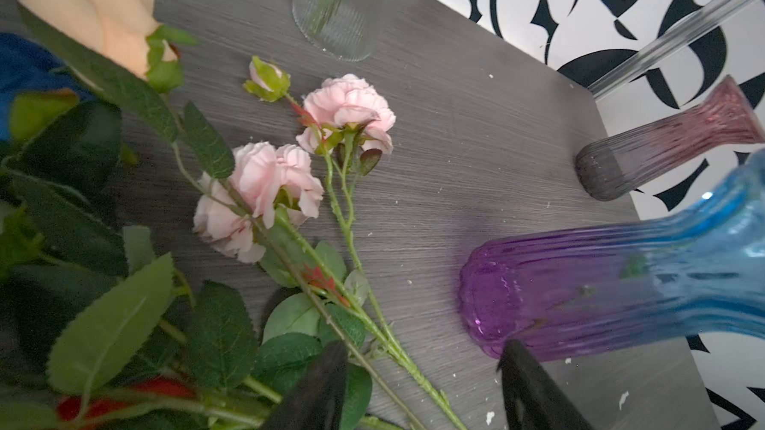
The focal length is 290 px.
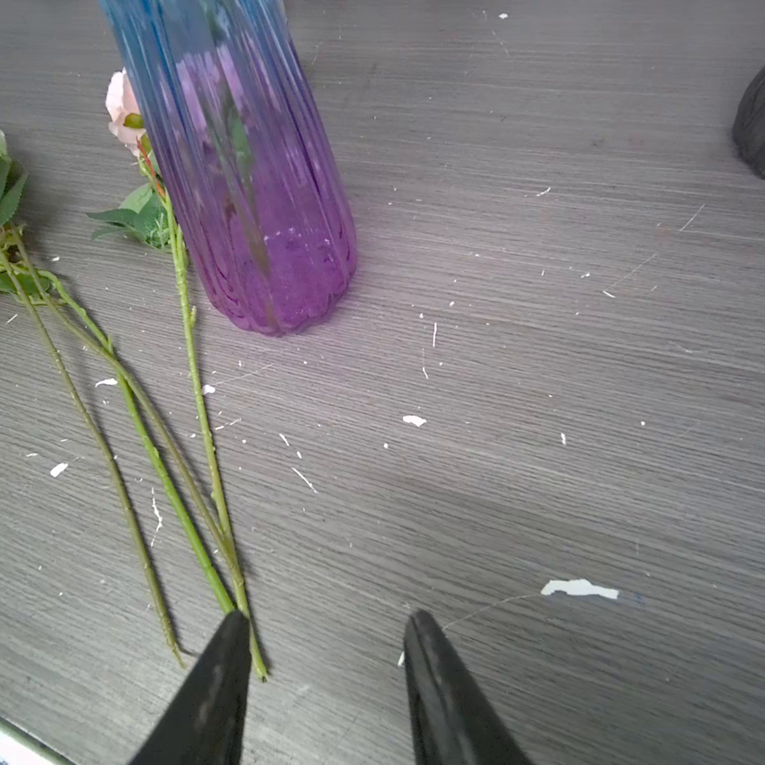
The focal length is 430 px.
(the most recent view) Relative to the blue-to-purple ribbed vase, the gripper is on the right.
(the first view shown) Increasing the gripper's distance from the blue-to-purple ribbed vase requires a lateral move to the left.
